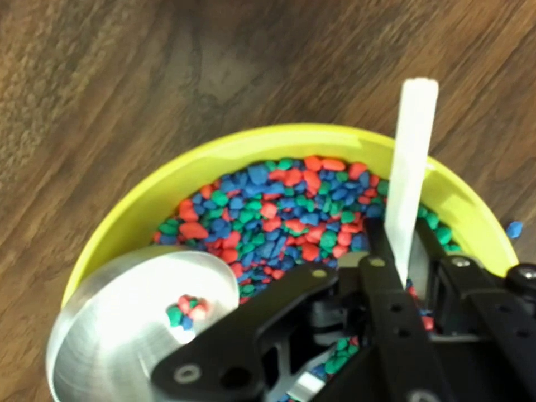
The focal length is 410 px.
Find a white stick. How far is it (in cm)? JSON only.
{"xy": [419, 91], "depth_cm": 13.2}
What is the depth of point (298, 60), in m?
0.195
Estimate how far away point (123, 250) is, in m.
0.151
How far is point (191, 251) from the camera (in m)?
0.143
